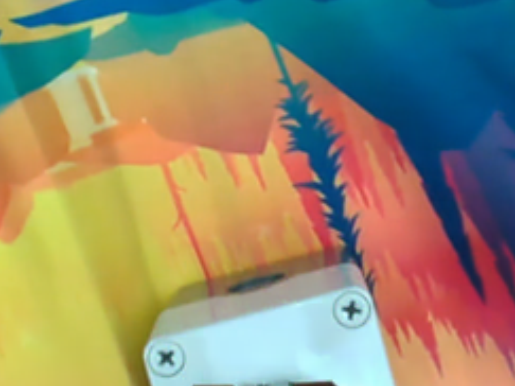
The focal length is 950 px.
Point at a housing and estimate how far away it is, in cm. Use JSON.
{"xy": [268, 338], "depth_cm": 30.3}
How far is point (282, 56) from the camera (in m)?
0.375
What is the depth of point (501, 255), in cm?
37.9
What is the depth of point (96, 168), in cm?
37.7
